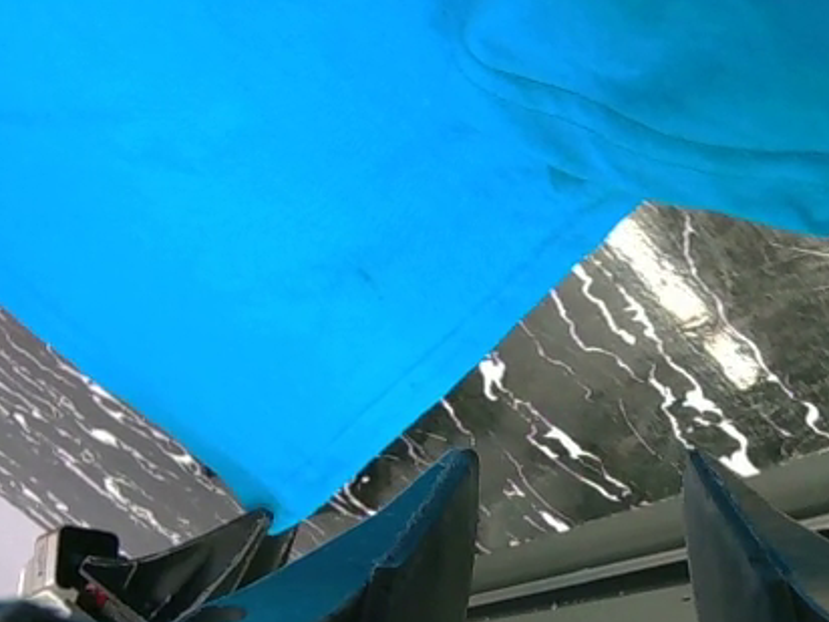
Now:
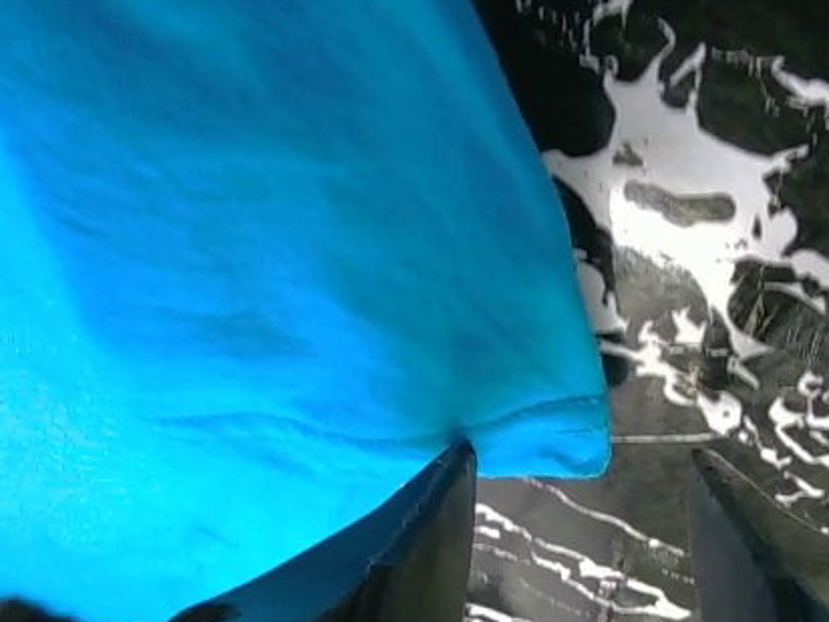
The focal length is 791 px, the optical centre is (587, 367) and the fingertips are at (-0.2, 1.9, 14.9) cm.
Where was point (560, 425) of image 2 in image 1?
[815, 178]
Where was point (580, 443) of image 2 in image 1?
[823, 200]
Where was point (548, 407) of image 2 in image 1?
[815, 157]
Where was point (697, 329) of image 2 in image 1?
out of view
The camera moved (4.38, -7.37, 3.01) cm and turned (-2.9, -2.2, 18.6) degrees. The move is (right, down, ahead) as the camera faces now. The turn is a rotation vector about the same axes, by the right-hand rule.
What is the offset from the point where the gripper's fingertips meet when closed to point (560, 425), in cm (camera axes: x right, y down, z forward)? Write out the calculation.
Same point in image 1: (815, 178)
Lens distortion: small
Without the rotation = (815, 178) rotated by (2.9, 2.2, -18.6) degrees = (771, 64)
Shift in y = 64 - 425 = -361 px
Pixels from centre = 64 - 367 = -303 px
Depth = (focal length * move down - pixels from centre * move ahead) / shift = (791 * (-7.37) - (-303) * 3.01) / (-361) = (-5829.67 - (-912.03)) / (-361) = -4917.64 / (-361) = 13.6 cm
Right of the camera = (x - centre x) * depth / focal length = (560 - 587) * 13.6 / 791 = -0.5 cm
Down from the camera = (y - centre y) * depth / focal length = (425 - 367) * 13.6 / 791 = 1.0 cm
From the fingertips = (right, down, depth) - fingertips = (-0.5, 1.0, 13.6) - (-0.2, 1.9, 14.9) = (-0.3, -0.9, -1.3) cm
Would closing now pinch that exact spot? maybe
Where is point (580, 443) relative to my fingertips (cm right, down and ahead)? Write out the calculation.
Same point in image 1: (823, 200)
Lens distortion: small
Without the rotation = (823, 200) rotated by (2.9, 2.2, -18.6) degrees = (785, 83)
Shift in y = 83 - 443 = -360 px
Pixels from centre = 83 - 367 = -284 px
Depth = (focal length * move down - pixels from centre * move ahead) / shift = (791 * (-7.37) - (-284) * 3.01) / (-360) = (-5829.67 - (-854.84)) / (-360) = -4974.83 / (-360) = 13.8 cm
Right of the camera = (x - centre x) * depth / focal length = (580 - 587) * 13.8 / 791 = -0.1 cm
Down from the camera = (y - centre y) * depth / focal length = (443 - 367) * 13.8 / 791 = 1.3 cm
From the fingertips = (right, down, depth) - fingertips = (-0.1, 1.3, 13.8) - (-0.2, 1.9, 14.9) = (0.1, -0.6, -1.1) cm
Would closing now pinch that exact spot? maybe
